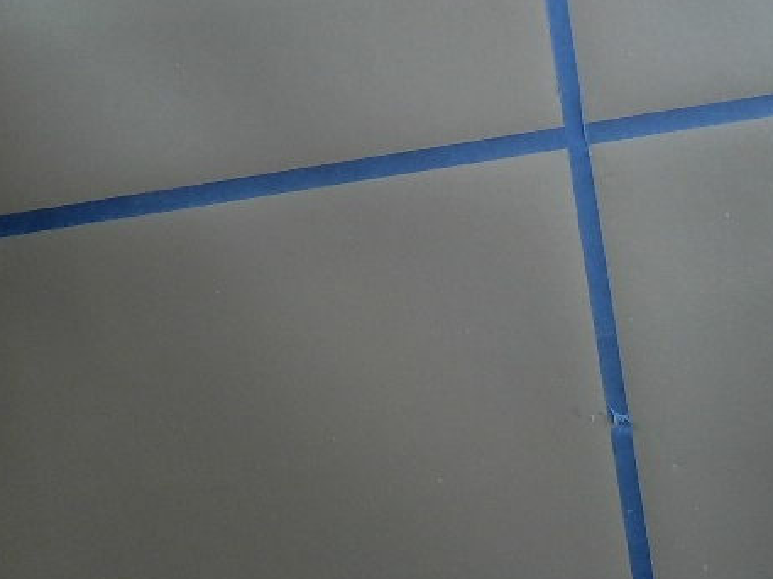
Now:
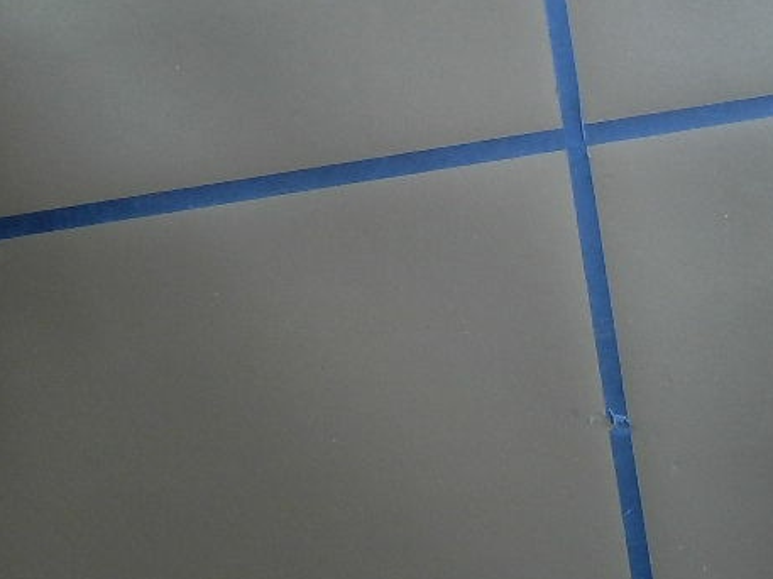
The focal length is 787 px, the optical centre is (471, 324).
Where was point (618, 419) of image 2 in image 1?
[618, 417]
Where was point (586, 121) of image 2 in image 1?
[587, 119]
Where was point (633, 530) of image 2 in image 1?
[634, 530]
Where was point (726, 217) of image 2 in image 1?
[727, 216]
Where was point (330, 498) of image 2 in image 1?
[330, 497]
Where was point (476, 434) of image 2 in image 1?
[476, 433]
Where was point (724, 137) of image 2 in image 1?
[725, 136]
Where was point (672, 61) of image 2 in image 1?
[673, 60]
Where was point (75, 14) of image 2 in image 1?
[74, 11]
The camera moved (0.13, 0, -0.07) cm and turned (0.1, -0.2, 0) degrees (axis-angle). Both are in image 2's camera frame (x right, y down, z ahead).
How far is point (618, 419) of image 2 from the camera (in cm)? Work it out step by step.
Match in image 1: (618, 417)
Lens distortion: small
Without the rotation = (618, 417) rotated by (-0.1, 0.2, 0) degrees = (621, 418)
Disparity in x = 621 − 618 = 3 px, too small to triangulate
Depth ≈ 36.8 cm
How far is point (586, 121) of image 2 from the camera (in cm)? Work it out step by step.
Match in image 1: (587, 119)
Lens distortion: small
Without the rotation = (587, 119) rotated by (-0.1, 0.2, 0) degrees = (590, 120)
Disparity in x = 590 − 586 = 4 px, too small to triangulate
Depth ≈ 36.1 cm
